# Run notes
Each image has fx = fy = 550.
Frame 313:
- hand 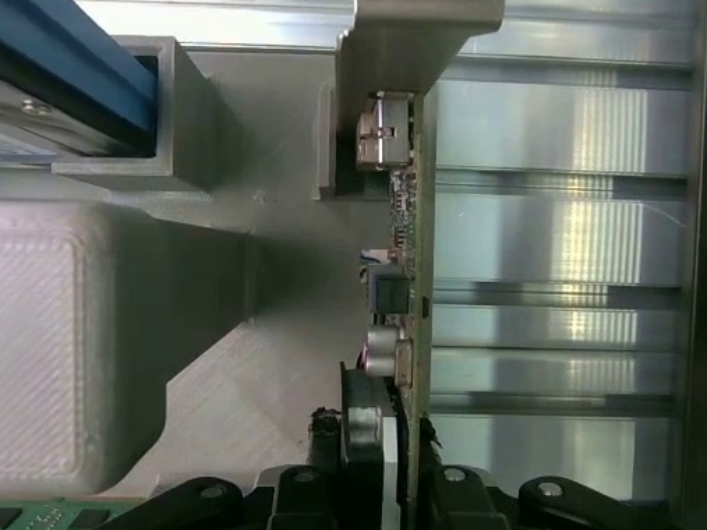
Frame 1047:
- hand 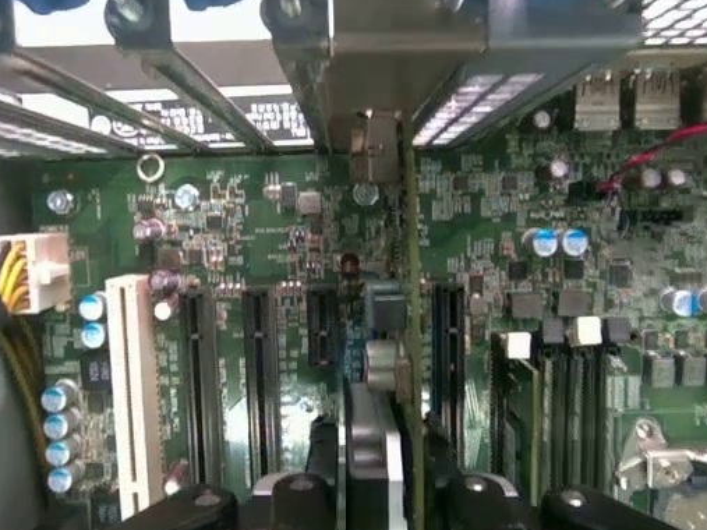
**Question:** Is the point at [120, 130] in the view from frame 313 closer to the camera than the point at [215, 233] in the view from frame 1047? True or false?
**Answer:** true

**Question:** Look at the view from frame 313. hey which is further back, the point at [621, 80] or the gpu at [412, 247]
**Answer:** the point at [621, 80]

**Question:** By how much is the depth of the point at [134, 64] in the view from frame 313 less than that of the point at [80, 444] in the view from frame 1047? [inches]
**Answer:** 1.8 inches

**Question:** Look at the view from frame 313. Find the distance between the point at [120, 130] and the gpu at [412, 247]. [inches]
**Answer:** 3.0 inches

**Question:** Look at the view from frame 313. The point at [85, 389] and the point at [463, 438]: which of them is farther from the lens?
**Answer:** the point at [463, 438]

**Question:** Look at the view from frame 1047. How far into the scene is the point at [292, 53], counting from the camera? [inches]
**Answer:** 2.9 inches

